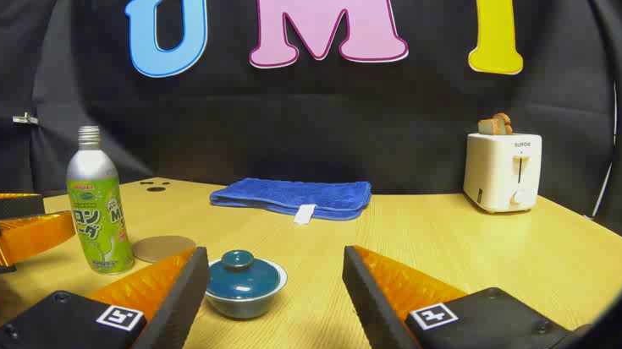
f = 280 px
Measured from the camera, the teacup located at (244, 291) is 20.2 centimeters away.
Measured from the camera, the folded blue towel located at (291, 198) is 61.0 centimeters away.
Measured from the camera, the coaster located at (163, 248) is 34.2 centimeters away.
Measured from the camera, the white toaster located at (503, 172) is 39.5 centimeters away.
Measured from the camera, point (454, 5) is 44.3 centimeters away.
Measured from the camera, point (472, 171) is 53.6 centimeters away.
